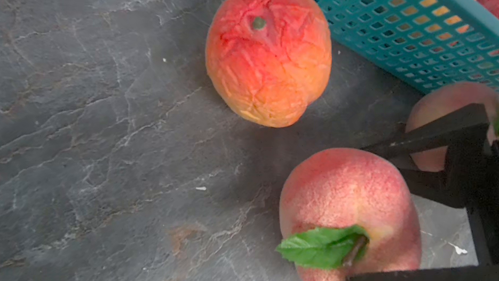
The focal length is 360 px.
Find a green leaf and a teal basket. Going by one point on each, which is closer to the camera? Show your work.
Green leaf: pixel (321, 247), depth ~ 16.8 cm
Teal basket: pixel (400, 13), depth ~ 21.6 cm
Comparison: 16.8 < 21.6
Closer to the camera: green leaf
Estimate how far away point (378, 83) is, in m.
0.30
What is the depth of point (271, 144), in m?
0.23
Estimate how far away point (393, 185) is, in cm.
17.8
